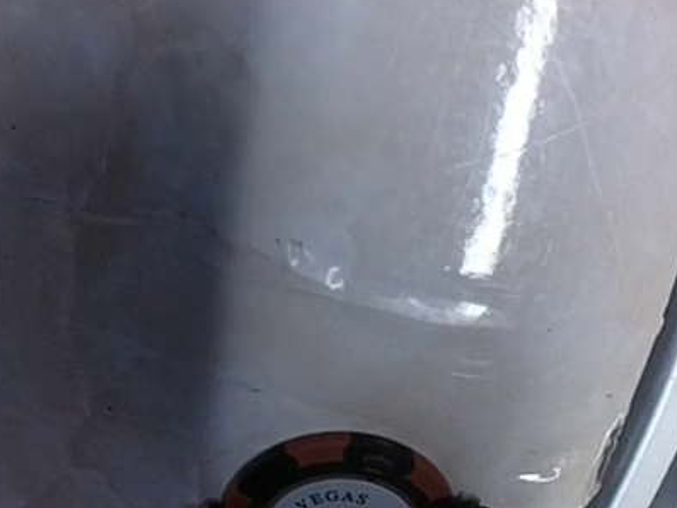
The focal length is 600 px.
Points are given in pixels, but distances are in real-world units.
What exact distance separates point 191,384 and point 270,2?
0.06 metres

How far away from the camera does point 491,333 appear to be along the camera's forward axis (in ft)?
0.29

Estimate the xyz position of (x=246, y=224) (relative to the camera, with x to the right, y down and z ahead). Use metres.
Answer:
(-0.013, -0.004, 0.083)

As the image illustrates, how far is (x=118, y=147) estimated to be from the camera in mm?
80

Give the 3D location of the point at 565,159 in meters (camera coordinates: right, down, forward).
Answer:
(0.032, -0.013, 0.080)

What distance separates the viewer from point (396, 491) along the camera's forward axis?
0.09 metres

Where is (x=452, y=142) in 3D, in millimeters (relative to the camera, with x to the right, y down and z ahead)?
(15, -15, 80)

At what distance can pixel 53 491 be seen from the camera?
3.78 inches

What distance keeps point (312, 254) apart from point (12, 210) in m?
0.05

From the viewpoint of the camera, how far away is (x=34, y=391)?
90 millimetres

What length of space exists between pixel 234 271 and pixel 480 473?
0.05 meters

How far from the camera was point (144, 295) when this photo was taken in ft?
0.28

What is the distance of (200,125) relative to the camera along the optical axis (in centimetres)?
7.9

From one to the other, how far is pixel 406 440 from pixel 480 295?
0.086 feet

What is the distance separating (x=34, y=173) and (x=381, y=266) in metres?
0.05

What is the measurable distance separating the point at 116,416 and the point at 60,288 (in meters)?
0.02

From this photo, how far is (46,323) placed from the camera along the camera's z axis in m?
0.09

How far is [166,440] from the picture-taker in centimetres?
9.2
